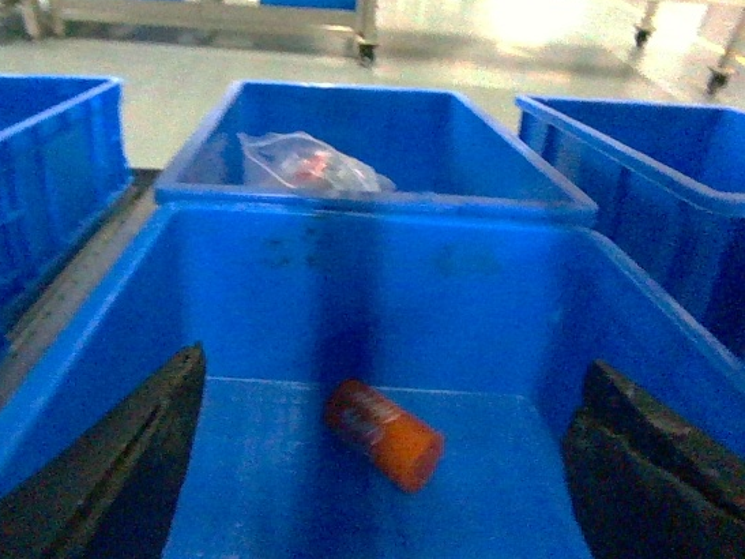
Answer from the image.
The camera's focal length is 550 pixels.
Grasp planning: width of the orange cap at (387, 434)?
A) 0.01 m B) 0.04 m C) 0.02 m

B

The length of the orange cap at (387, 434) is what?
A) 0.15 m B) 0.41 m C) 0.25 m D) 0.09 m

D

